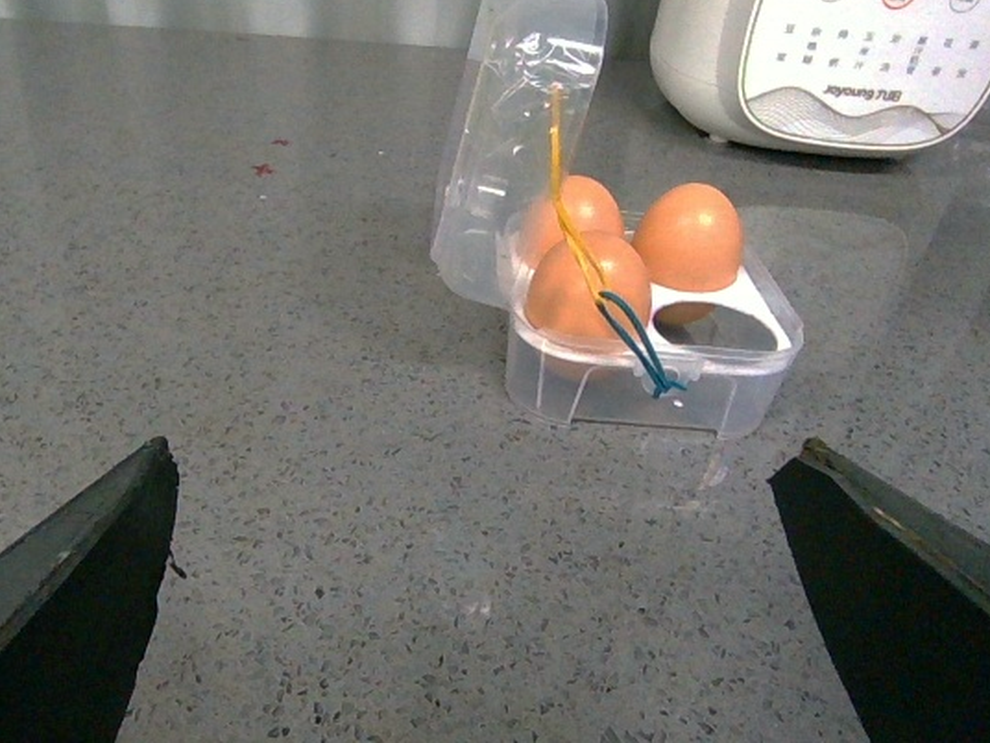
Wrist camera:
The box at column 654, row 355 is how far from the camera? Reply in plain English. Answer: 23.0 cm or so.
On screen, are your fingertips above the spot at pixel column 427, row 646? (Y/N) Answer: Y.
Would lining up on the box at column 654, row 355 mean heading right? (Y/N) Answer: Y
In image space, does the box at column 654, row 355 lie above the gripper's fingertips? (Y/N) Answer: Y.
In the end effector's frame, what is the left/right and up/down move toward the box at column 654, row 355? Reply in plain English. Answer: Shift 6.8 cm right and 5.8 cm down.
